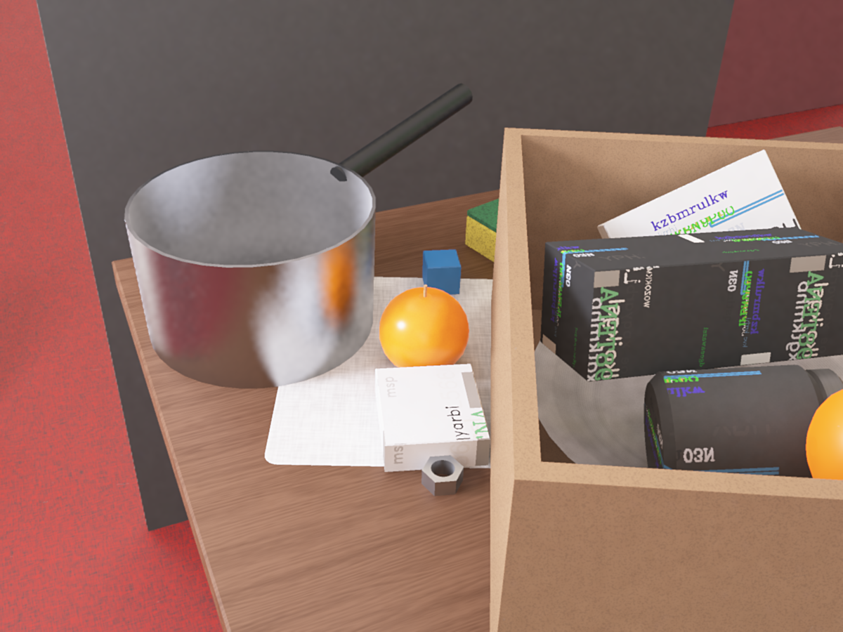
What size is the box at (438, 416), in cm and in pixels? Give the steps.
Real size ~ 7.6 cm
Edge pixels: (379, 420), (483, 413)
Size in pixels = sqrt((483 - 379)**2 + (420 - 413)**2) = 104 px
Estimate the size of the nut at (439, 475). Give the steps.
Real size ~ 2.8 cm
Edge pixels: (421, 475), (462, 475)
Size in pixels = 462 - 421 = 41 px
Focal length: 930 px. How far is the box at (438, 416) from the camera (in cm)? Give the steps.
Depth = focal length * real size / size in pixels = 930 * 7.6 / 104 = 68.0 cm
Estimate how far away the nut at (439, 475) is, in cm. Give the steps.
Depth = focal length * real size / size in pixels = 930 * 2.8 / 41 = 63.5 cm
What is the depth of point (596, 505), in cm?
42.7
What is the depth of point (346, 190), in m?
0.815
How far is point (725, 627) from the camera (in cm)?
47.0
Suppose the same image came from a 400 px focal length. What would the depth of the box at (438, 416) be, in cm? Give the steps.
Depth = focal length * real size / size in pixels = 400 * 7.6 / 104 = 29.2 cm
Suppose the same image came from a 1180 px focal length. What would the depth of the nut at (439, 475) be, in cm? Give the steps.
Depth = focal length * real size / size in pixels = 1180 * 2.8 / 41 = 80.6 cm
